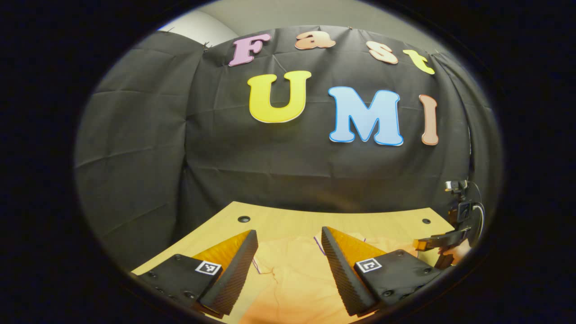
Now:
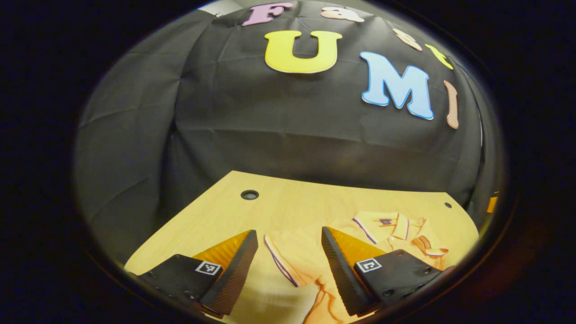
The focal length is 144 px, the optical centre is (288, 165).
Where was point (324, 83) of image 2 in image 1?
[299, 127]
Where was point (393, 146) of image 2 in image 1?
[362, 176]
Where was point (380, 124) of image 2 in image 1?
[348, 159]
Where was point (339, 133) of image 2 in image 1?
[311, 171]
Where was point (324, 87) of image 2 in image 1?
[299, 130]
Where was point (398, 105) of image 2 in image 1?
[364, 138]
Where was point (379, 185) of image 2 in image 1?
[352, 210]
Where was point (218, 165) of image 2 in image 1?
[223, 197]
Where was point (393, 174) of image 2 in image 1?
[364, 200]
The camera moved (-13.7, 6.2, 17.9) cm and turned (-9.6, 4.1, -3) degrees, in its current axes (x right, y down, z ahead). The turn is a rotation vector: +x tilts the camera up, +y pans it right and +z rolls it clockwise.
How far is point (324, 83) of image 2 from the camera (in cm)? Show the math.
In image 1: (299, 127)
Lens distortion: too large to triangulate
Estimated depth ≈ 48.7 cm
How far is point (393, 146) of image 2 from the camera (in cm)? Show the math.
In image 1: (362, 176)
Lens distortion: too large to triangulate
Estimated depth ≈ 50.2 cm
